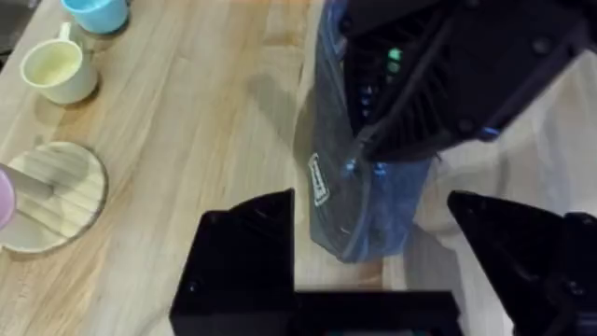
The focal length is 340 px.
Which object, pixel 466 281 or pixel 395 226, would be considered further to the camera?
pixel 466 281

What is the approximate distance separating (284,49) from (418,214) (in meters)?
0.22

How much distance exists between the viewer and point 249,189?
303 mm

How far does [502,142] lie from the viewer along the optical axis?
1.040ft

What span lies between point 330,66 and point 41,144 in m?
0.28

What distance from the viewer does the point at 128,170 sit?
1.026 ft

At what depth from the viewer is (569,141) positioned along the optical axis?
31.6cm

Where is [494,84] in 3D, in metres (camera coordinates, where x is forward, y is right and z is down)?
(0.124, 0.072, -0.032)

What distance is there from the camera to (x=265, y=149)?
12.53 inches

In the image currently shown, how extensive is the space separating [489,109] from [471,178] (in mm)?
200

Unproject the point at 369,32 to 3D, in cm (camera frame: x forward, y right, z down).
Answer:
(16.0, 3.5, -6.6)

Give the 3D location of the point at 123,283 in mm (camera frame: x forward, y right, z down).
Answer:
(275, -139, 90)

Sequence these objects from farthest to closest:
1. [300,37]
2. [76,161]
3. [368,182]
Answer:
[300,37], [76,161], [368,182]

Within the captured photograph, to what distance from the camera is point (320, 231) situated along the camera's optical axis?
271mm

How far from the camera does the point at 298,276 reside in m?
0.27

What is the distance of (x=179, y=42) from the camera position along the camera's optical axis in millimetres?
369

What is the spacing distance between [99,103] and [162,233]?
0.16 m

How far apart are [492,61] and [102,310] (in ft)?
1.00

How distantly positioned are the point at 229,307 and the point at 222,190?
201mm

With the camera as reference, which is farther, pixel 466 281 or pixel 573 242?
pixel 466 281

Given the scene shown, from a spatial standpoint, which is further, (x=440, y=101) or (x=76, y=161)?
(x=76, y=161)

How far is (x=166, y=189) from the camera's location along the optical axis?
0.30 metres

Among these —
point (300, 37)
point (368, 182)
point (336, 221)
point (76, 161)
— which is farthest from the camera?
point (300, 37)
